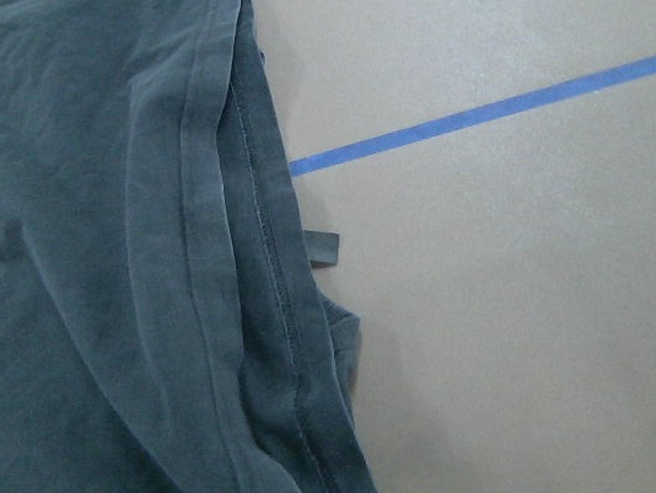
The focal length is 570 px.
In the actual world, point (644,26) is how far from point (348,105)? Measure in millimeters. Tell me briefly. Close to 159 mm.
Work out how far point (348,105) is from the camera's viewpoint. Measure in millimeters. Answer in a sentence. The camera is 320 mm from point (348,105).
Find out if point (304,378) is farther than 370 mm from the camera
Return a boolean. false
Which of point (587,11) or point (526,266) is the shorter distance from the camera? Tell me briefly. Closer: point (526,266)
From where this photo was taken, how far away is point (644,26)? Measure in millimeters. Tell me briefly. Roughly 296 mm from the viewpoint.
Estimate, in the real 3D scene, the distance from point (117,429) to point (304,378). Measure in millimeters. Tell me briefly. Looks like 99 mm.
